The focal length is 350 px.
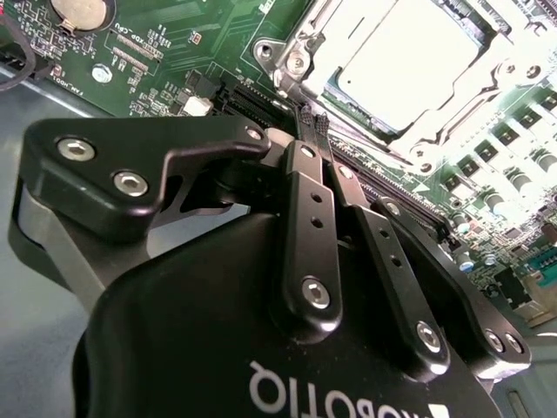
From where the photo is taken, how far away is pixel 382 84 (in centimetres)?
13.7

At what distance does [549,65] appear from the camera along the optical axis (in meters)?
0.137

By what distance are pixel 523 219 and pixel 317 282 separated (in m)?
0.171

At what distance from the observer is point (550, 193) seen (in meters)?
0.177

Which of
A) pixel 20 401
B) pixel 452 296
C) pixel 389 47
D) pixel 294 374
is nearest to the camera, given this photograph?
pixel 294 374

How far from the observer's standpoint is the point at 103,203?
70 mm

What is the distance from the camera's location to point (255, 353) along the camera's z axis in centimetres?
6.2

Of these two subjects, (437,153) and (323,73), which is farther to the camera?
(437,153)

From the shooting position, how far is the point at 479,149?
0.162 m

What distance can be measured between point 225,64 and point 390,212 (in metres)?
0.088

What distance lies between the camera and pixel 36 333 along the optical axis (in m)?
0.236

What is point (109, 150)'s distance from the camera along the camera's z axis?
0.080m

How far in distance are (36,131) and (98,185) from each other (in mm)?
19

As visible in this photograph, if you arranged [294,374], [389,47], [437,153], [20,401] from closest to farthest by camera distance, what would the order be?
1. [294,374]
2. [389,47]
3. [437,153]
4. [20,401]

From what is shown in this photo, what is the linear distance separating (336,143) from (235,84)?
0.174 feet

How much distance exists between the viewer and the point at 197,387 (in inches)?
2.10

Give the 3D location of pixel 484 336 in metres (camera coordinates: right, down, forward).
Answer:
(0.055, 0.034, 0.090)

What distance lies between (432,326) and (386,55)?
10.0cm

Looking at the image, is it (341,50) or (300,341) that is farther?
(341,50)

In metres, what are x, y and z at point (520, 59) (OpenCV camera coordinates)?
(0.095, -0.058, 0.133)

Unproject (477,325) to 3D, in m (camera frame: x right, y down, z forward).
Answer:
(0.054, 0.032, 0.092)

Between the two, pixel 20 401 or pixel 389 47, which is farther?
pixel 20 401
